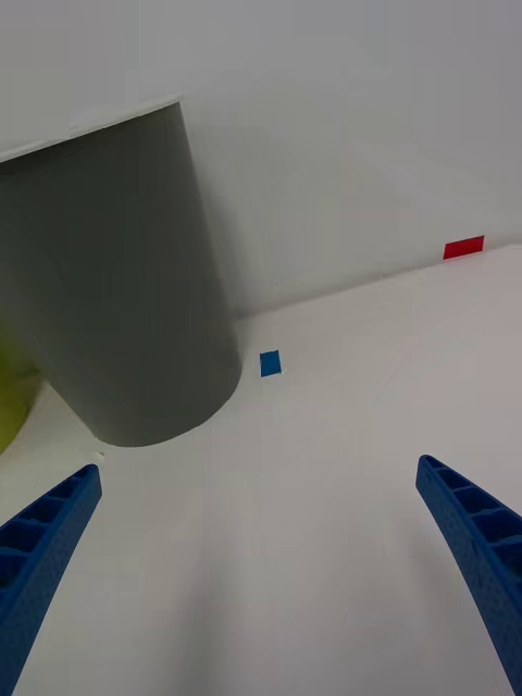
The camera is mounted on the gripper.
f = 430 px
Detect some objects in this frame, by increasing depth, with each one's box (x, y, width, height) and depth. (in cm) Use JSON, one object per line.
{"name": "gray bucket", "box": [0, 104, 240, 342], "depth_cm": 27.2}
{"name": "blue tape square", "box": [260, 350, 22, 27], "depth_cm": 40.9}
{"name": "red tape piece", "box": [443, 235, 41, 25], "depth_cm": 48.0}

